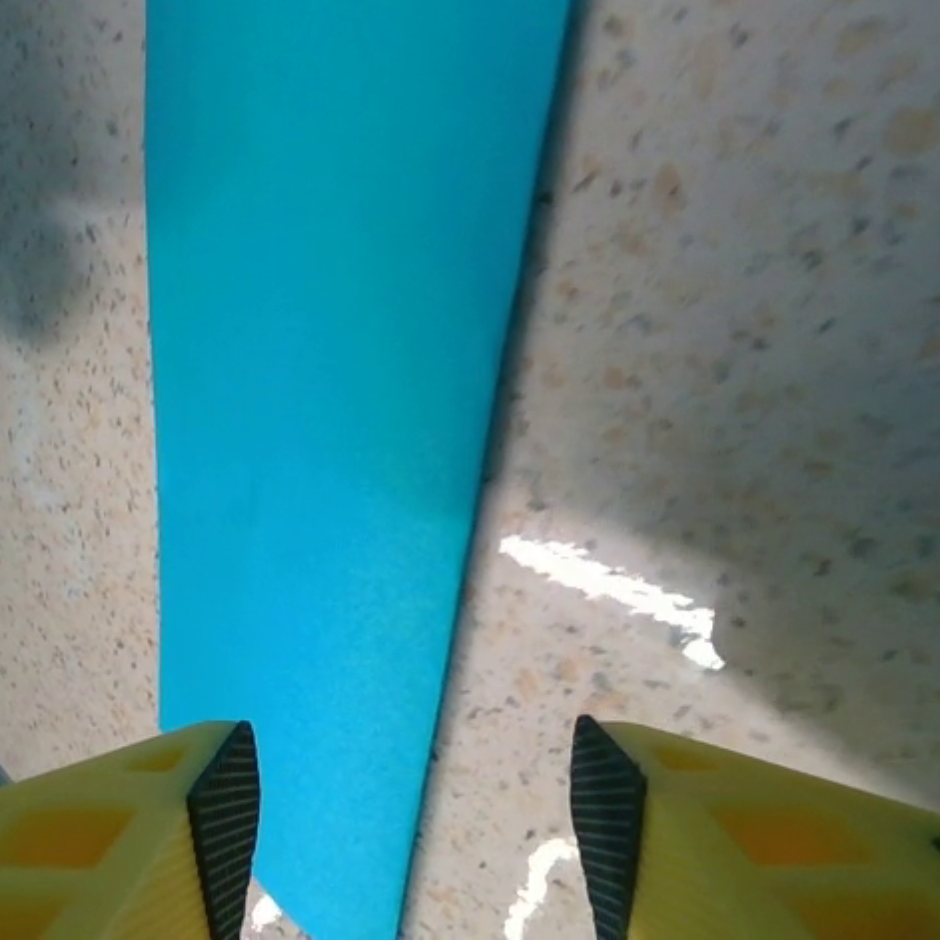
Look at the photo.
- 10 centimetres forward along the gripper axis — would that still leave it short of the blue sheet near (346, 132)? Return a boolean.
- False
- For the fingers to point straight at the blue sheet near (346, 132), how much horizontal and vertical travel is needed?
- 1.1 centimetres to the left; 6.6 centimetres up
